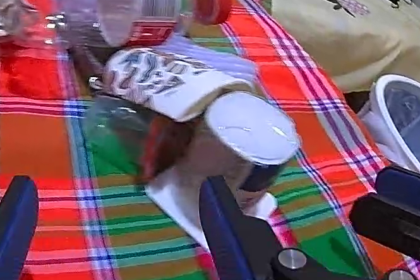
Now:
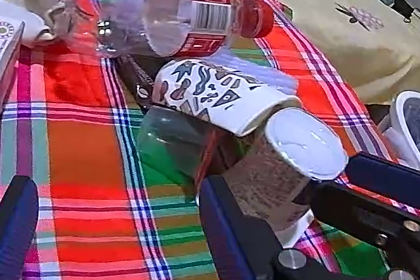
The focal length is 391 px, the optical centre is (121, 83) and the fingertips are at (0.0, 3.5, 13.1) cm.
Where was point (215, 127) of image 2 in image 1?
[156, 114]
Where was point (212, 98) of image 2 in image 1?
[156, 85]
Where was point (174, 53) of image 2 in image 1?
[124, 43]
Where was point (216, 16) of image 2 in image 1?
[164, 3]
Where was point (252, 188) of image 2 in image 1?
[201, 176]
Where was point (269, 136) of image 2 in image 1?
[210, 121]
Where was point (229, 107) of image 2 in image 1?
[171, 93]
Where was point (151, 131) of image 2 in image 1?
[102, 122]
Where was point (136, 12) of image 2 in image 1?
[89, 4]
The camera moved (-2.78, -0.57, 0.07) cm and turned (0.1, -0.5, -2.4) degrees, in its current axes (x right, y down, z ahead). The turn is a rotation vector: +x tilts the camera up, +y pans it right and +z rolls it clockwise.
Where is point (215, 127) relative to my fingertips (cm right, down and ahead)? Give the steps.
Match in image 1: (156, 114)
Lens distortion: small
Without the rotation = (156, 114) rotated by (-0.1, 0.5, 2.4) degrees = (158, 116)
Disparity in x = 158 - 215 = -57 px
Pixels from centre = 158 - 121 = 37 px
Depth = (focal length × move right - pixels from centre × move ahead) / disparity = (391 × (-2.78) - 37 × 0.07) / (-57) = (-1086.98 - 2.59) / (-57) = -1089.57 / (-57) = 19.1 cm
Right of the camera = (x - centre x) × depth / focal length = (215 - 121) × 19.1 / 391 = 4.6 cm
Down from the camera = (y - centre y) × depth / focal length = (127 - 83) × 19.1 / 391 = 2.1 cm
From the fingertips = (right, down, depth) - fingertips = (4.6, 2.1, 19.1) - (0.0, 3.5, 13.1) = (4.6, -1.4, 6.0) cm
Would closing now pinch that exact spot? no
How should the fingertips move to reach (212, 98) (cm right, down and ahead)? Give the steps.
Match in image 1: (156, 85)
Lens distortion: small
Without the rotation = (156, 85) rotated by (-0.1, 0.5, 2.4) degrees = (159, 87)
Disparity in x = 159 - 212 = -53 px
Pixels from centre = 159 - 121 = 38 px
Depth = (focal length × move right - pixels from centre × move ahead) / disparity = (391 × (-2.78) - 38 × 0.07) / (-53) = (-1086.98 - 2.66) / (-53) = -1089.64 / (-53) = 20.6 cm
Right of the camera = (x - centre x) × depth / focal length = (212 - 121) × 20.6 / 391 = 4.8 cm
Down from the camera = (y - centre y) × depth / focal length = (98 - 83) × 20.6 / 391 = 0.8 cm
From the fingertips = (right, down, depth) - fingertips = (4.8, 0.8, 20.6) - (0.0, 3.5, 13.1) = (4.8, -2.7, 7.5) cm
Would closing now pinch that exact spot? no
